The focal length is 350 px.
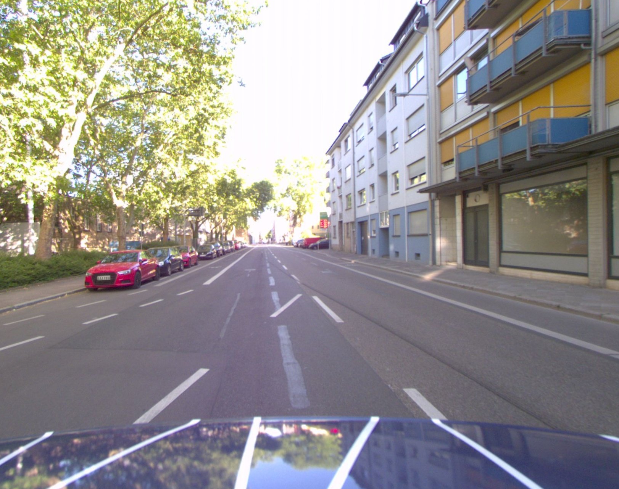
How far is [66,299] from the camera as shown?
34.2ft

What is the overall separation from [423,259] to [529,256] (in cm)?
736

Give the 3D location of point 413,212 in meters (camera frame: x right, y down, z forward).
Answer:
(5.70, -1.85, 21.16)

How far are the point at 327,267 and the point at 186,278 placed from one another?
8726 millimetres

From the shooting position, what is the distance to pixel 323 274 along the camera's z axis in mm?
16791

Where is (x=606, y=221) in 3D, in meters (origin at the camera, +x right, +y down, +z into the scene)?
(7.36, -0.60, 10.07)

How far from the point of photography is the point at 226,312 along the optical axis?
810cm

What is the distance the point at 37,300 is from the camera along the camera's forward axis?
31.6ft

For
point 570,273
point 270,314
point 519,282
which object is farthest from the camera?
point 519,282

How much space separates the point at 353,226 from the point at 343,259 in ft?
23.9

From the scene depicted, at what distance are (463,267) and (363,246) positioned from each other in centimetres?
1647

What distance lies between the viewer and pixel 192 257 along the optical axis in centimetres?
2195

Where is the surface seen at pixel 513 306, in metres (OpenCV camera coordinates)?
(4.93, 1.54, 9.55)

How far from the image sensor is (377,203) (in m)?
27.4

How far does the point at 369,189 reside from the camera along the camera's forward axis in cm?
2915

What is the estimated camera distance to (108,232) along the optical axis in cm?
4973

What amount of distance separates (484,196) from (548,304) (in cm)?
680

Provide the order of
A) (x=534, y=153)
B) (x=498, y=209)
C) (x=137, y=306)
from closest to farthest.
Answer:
1. (x=137, y=306)
2. (x=534, y=153)
3. (x=498, y=209)

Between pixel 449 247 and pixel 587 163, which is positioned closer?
pixel 587 163

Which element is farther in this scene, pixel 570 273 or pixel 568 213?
pixel 568 213

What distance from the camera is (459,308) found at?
8956mm

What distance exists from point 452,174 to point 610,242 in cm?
788
